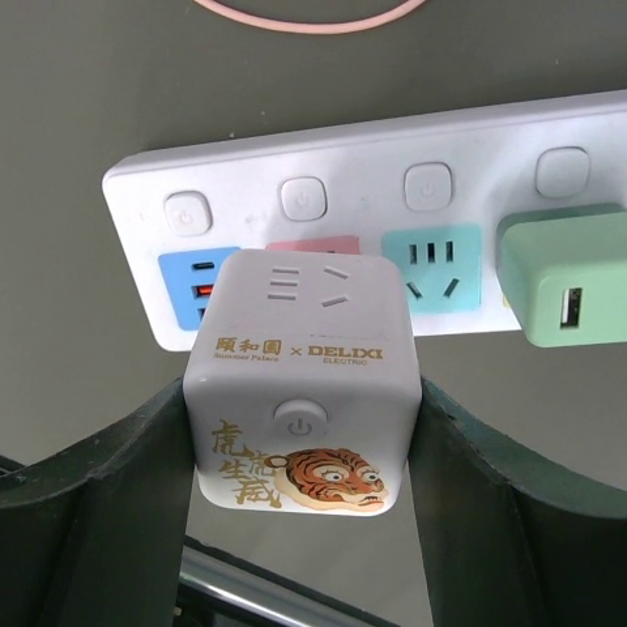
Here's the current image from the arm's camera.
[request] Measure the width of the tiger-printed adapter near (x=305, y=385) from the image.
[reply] Just about 2.1 inches.
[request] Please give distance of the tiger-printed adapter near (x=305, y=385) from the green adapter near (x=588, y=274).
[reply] It comes to 3.1 inches.
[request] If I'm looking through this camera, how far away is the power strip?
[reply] Close to 6.6 inches.
